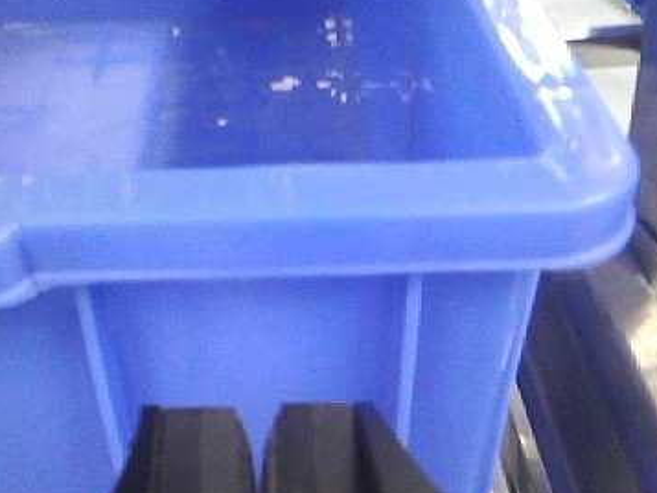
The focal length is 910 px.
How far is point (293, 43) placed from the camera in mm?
599

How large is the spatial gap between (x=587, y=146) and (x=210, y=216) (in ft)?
0.243

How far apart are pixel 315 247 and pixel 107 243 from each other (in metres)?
0.039

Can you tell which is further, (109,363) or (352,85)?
(352,85)

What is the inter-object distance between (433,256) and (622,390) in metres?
0.210

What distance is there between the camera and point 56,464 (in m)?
0.219

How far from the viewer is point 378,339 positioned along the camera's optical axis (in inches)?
7.98

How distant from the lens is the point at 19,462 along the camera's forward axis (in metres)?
0.218

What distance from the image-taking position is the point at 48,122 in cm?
52.0

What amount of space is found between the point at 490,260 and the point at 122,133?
0.371m

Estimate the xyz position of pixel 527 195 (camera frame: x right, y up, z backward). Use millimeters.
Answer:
(37, 10, -173)

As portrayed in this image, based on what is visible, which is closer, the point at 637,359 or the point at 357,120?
the point at 637,359

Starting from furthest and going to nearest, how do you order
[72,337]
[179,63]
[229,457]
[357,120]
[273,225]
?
1. [179,63]
2. [357,120]
3. [72,337]
4. [273,225]
5. [229,457]

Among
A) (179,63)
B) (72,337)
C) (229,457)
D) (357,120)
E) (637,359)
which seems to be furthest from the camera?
(179,63)

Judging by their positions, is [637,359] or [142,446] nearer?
[142,446]

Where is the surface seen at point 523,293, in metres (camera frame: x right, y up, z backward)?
(0.040, -0.010, -0.195)

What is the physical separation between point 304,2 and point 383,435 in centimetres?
55.5

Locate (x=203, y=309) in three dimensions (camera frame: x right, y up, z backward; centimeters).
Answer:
(-2.7, -1.3, -19.3)

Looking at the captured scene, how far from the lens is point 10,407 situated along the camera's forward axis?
8.07 inches

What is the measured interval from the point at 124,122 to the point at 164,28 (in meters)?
0.125

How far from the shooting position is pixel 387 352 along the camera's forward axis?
20.6cm

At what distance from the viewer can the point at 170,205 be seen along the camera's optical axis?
16.9 cm

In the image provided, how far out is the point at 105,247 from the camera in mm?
168
